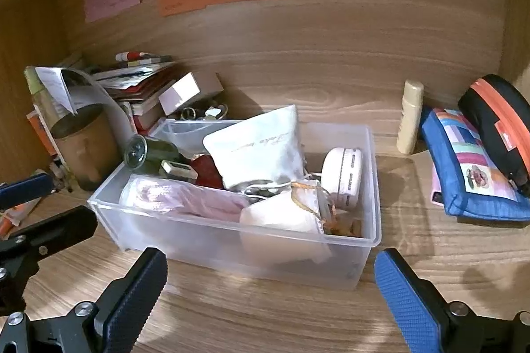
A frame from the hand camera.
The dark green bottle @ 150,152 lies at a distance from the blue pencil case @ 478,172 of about 33.4 cm.
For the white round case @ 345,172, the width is 3.7 cm.
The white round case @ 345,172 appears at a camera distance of 24.5 cm.
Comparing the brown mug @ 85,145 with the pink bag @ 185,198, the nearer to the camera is the pink bag.
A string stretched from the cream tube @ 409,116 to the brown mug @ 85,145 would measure 42.6 cm.
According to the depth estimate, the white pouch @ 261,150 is 27.1 cm from the camera.
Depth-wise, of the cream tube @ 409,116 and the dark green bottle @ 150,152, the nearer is the dark green bottle.
